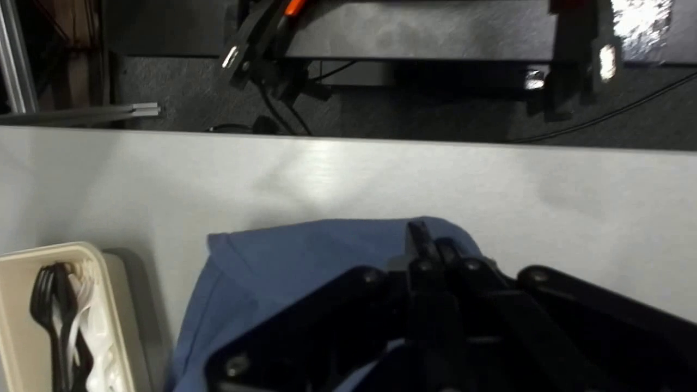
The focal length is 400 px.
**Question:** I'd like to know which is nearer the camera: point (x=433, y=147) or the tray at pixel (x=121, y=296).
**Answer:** point (x=433, y=147)

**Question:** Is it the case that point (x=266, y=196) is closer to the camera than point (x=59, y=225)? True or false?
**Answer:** true

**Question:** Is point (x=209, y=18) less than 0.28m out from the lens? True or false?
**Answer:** false

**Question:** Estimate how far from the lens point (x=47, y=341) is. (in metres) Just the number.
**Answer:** 0.440

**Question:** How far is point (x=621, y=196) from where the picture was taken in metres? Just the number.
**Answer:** 0.291

